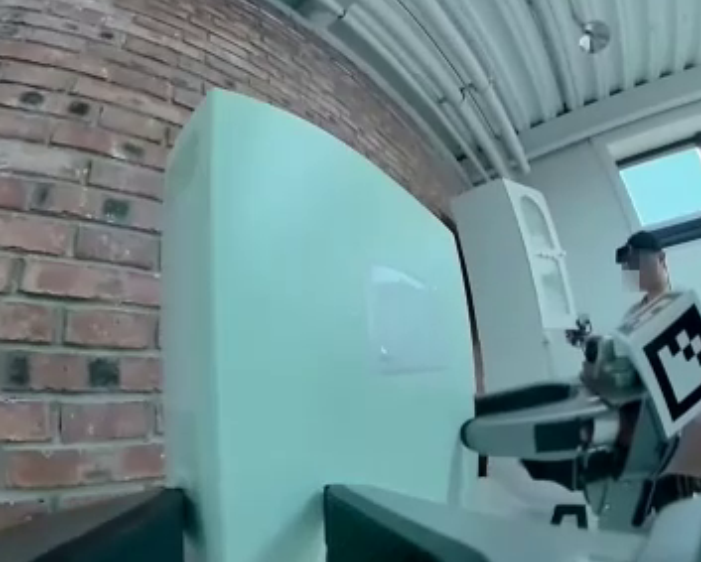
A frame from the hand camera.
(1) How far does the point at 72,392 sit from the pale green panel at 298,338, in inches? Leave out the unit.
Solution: 13.2
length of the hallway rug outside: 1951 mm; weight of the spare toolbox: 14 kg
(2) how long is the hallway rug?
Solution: the hallway rug is 1951 mm long.
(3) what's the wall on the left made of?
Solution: it looks like it's made of reddish brick.
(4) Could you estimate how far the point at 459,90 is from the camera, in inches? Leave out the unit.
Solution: 62.0
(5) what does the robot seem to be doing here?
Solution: it seems to be gripping a big pale green panel-like object by its edge.
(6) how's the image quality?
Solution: a bit soft, with wide-angle distortion and a cool greenish tint
